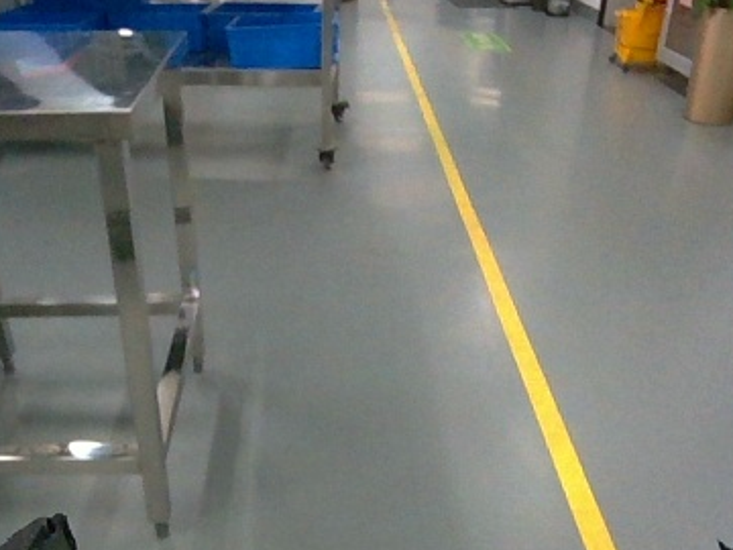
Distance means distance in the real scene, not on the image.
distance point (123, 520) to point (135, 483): 0.11m
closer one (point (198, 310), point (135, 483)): point (135, 483)
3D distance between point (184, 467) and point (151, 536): 0.21m
